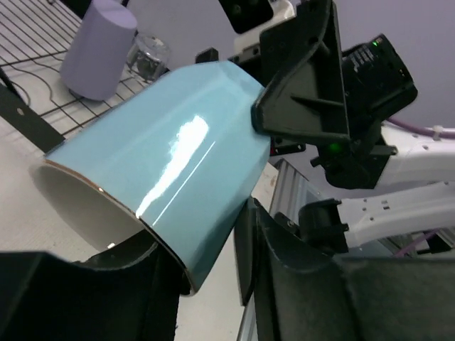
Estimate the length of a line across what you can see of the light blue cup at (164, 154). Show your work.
True size ≈ 7.0 cm
Edge pixels: (99, 120), (246, 197)
Apparent size = sqrt((246 - 99)^2 + (197 - 120)^2) = 166 px
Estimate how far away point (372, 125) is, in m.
0.274
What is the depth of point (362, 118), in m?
0.269
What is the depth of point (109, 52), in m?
0.381
